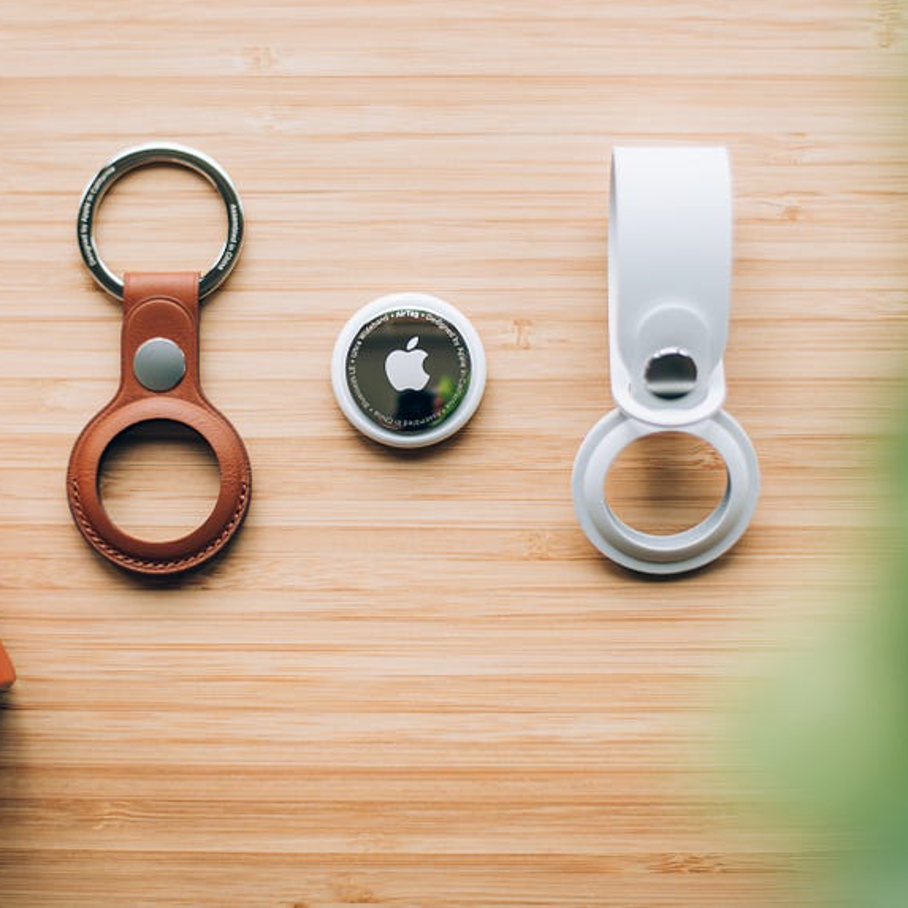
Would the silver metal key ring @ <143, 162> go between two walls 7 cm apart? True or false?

true

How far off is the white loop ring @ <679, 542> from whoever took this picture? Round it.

Close to 33 cm.

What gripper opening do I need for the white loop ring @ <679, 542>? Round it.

Best guess: 4 cm.

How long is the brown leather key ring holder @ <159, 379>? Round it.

I'd say 9 cm.

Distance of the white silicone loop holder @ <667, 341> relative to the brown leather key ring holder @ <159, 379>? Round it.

Estimated: 11 cm.

